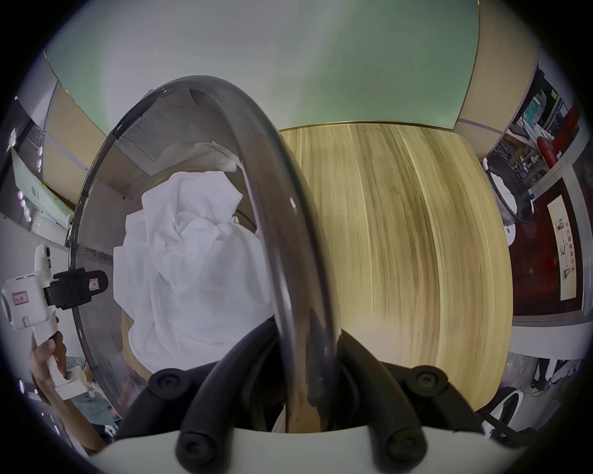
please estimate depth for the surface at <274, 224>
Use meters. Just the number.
0.064
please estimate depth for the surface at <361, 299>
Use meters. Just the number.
0.280
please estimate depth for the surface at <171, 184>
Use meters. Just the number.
0.165
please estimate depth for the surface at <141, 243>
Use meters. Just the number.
0.186
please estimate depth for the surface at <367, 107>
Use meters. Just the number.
0.357
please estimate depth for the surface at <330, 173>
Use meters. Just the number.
0.370
